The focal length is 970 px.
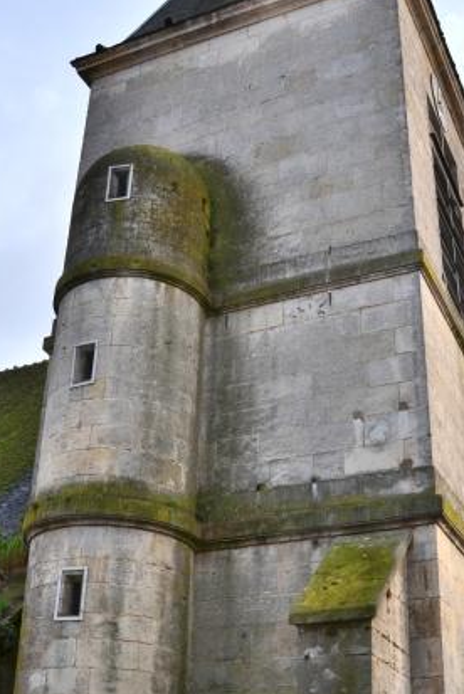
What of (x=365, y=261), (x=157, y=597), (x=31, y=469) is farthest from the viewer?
(x=31, y=469)

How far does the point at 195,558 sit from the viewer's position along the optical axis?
9990 millimetres

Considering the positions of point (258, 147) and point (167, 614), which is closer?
point (167, 614)

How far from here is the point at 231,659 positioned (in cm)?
929

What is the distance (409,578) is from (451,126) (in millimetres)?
8893

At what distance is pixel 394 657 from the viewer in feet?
27.0

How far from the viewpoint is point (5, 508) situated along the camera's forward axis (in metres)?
12.8

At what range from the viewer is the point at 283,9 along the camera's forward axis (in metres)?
13.8

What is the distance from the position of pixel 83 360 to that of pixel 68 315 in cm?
71

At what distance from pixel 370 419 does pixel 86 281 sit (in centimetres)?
359

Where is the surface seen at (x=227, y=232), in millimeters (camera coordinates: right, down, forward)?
(-49, -1427, 12254)

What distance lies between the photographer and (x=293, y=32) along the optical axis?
44.6 feet

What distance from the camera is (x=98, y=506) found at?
31.1 feet

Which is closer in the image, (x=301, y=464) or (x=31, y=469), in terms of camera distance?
(x=301, y=464)

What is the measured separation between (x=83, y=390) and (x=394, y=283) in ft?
11.8

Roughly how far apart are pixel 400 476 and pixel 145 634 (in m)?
2.92

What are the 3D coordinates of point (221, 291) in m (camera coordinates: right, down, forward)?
(-0.13, -0.66, 11.72)

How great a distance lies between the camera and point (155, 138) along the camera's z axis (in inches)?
551

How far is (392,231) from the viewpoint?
11122 millimetres

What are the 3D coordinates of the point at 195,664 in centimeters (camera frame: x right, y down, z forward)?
(-36, 316, 945)

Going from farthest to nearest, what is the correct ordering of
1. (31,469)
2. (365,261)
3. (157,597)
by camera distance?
(31,469) > (365,261) > (157,597)

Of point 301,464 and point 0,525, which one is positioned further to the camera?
point 0,525

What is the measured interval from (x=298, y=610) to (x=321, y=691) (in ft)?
2.34
